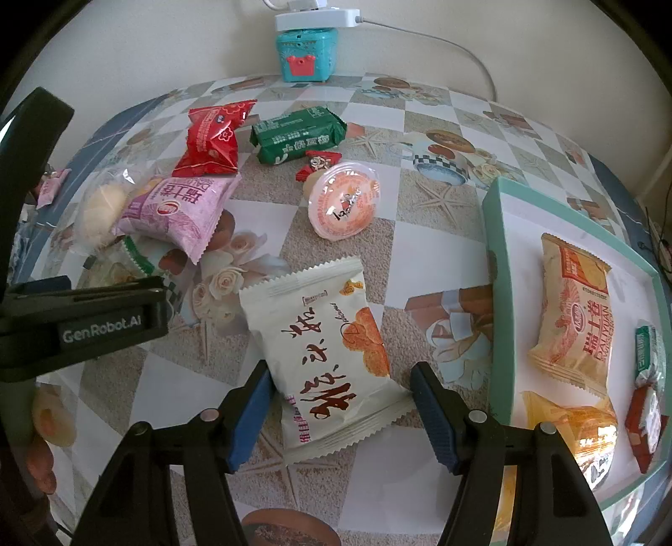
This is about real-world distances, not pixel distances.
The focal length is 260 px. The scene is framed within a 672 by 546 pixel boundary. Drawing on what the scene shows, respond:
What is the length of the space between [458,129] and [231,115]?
239 millimetres

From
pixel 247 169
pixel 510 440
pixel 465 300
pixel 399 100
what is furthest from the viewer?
pixel 399 100

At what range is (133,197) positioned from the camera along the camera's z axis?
0.444 feet

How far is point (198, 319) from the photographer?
0.135 meters

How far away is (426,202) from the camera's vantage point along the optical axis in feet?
0.566

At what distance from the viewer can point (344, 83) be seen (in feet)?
0.911

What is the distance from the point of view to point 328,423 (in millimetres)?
97

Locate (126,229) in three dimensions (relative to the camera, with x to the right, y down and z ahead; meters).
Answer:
(-0.161, -0.051, 0.140)

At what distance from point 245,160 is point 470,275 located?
203 millimetres

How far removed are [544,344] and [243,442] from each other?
147 millimetres

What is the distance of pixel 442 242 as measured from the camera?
158 mm

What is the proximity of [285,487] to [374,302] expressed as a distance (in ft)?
0.360

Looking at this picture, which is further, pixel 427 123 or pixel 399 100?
pixel 399 100

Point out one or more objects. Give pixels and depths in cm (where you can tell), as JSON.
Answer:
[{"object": "white snack pouch", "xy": [326, 357], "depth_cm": 10.7}, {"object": "orange packet", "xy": [573, 315]}, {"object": "teal tray", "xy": [498, 294], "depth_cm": 12.9}]

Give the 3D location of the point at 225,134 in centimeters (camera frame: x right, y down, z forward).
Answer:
(-9.6, -13.5, 16.8)

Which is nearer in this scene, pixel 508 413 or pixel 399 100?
pixel 508 413

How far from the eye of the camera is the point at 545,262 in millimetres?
140

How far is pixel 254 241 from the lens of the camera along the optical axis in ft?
0.517
